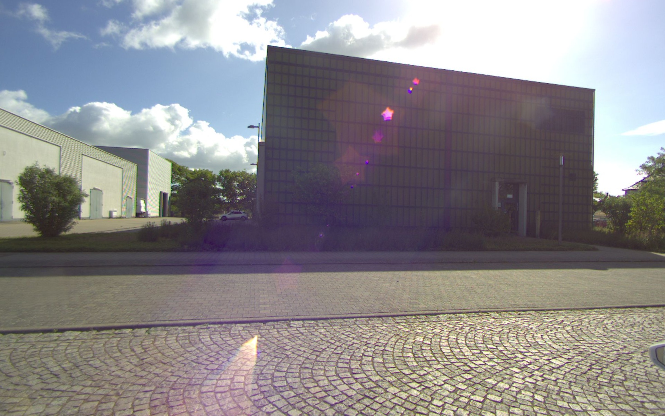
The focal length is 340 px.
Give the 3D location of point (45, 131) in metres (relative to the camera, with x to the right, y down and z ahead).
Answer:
(-27.63, -7.24, 32.49)

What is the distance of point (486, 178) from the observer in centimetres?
2239

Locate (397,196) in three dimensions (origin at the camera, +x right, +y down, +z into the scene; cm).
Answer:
(386, -81, 2096)

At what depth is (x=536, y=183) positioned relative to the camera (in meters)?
23.4

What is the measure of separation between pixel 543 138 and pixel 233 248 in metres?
22.4

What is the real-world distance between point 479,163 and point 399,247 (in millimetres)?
12696

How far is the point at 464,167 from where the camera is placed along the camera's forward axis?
22031 millimetres

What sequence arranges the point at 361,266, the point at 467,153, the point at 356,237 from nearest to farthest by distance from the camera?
the point at 361,266
the point at 356,237
the point at 467,153

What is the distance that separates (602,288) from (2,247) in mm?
15258

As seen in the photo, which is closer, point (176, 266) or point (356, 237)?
point (176, 266)

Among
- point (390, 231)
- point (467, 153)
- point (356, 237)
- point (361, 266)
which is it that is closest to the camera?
point (361, 266)

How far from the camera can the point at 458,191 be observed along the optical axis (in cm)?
2199

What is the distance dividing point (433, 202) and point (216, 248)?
14.7 m

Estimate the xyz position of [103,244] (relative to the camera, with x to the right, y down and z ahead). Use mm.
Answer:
(-7369, 1029, 10845)

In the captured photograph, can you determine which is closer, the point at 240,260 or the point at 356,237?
the point at 240,260

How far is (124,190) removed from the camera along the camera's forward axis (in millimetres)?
52920

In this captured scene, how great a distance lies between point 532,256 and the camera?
11.0 meters

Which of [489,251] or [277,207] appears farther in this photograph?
[277,207]

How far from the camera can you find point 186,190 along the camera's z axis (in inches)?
529

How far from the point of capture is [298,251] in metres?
10.7

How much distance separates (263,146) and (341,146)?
14.7ft

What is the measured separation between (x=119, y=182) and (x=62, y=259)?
164 ft

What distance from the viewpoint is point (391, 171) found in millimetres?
20837
